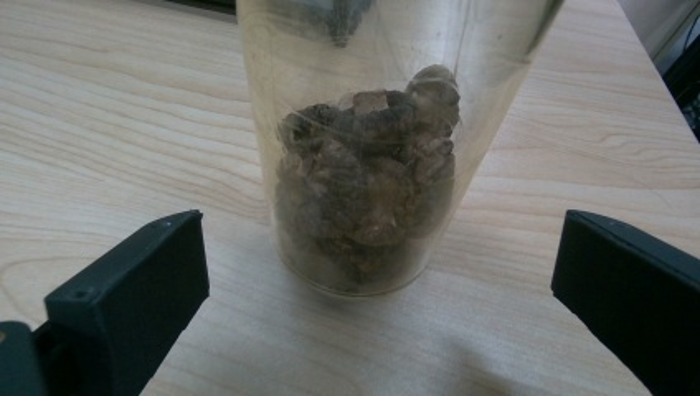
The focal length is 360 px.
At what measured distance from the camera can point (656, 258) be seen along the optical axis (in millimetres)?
66

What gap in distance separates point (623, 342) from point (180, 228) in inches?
3.73

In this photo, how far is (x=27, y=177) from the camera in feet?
0.476

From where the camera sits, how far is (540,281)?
132 millimetres

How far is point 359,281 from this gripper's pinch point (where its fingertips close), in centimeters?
2.1

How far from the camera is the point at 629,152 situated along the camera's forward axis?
18.4 centimetres

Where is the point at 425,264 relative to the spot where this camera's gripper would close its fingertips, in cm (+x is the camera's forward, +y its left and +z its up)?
(1.6, -1.8, -1.7)

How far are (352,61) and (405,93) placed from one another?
0.042 feet

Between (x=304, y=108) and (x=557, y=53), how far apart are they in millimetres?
240

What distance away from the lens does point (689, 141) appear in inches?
7.64

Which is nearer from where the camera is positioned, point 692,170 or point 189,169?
point 189,169

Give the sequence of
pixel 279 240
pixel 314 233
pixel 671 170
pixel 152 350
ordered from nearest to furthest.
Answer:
pixel 152 350 → pixel 314 233 → pixel 279 240 → pixel 671 170

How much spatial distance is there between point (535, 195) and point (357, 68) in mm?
124

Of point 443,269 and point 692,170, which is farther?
point 692,170

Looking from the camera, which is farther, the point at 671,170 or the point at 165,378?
the point at 671,170

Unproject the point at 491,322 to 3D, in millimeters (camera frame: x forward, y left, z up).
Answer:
(121, -48, -42)

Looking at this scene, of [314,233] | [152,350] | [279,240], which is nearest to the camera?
[152,350]

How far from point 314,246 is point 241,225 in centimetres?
4.5

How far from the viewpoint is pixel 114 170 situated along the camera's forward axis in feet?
0.493

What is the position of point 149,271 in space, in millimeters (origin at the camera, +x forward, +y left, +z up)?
(66, 37, -14)

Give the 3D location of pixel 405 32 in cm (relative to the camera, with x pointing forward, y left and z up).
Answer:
(6.4, -1.0, 3.0)

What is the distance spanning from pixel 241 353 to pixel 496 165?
0.442 ft

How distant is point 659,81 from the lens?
233 millimetres

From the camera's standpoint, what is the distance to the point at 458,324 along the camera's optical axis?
120mm

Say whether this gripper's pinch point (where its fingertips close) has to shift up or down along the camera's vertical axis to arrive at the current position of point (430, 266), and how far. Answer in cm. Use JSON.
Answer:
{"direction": "down", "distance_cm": 1.9}

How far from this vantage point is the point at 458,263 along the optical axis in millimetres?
135

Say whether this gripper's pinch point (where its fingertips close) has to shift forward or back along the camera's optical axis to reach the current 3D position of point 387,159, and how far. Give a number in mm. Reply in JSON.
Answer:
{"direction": "back", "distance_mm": 28}
